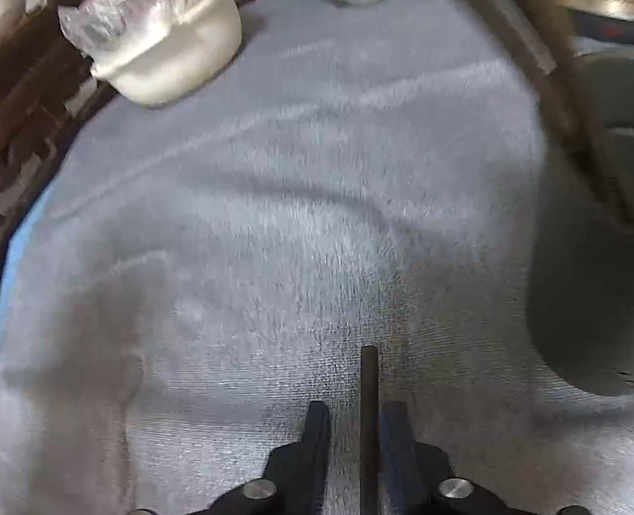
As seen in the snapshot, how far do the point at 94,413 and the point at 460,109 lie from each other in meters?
0.296

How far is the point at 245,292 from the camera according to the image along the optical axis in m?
0.210

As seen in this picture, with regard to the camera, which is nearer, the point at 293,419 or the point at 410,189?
the point at 293,419

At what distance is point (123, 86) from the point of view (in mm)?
369

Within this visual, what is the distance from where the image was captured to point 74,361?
9.43 inches

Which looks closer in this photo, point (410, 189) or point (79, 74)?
point (410, 189)

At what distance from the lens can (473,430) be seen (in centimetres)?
13.2

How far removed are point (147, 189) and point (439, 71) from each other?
9.69 inches

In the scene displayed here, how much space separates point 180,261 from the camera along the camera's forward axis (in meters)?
0.244

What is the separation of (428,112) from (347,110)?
0.057 meters

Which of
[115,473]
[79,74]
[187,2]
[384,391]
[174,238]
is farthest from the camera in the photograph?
[79,74]

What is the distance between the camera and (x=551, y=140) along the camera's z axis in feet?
0.236

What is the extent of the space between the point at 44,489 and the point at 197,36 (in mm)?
405

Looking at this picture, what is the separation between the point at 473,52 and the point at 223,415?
297 millimetres

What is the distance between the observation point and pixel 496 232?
17.5cm

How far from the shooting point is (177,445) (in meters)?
0.175

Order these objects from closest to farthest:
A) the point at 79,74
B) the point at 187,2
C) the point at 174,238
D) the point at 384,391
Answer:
the point at 384,391, the point at 174,238, the point at 187,2, the point at 79,74

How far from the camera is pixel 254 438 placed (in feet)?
0.534

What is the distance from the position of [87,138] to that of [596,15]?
0.572 meters

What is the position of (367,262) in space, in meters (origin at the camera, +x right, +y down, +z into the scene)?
(0.024, 0.002, 0.191)

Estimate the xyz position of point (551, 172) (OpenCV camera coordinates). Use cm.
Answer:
(5.3, -2.1, 8.0)

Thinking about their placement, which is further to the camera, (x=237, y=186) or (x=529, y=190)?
(x=237, y=186)

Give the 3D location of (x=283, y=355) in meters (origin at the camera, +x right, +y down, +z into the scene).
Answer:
(-0.016, 0.045, 0.181)
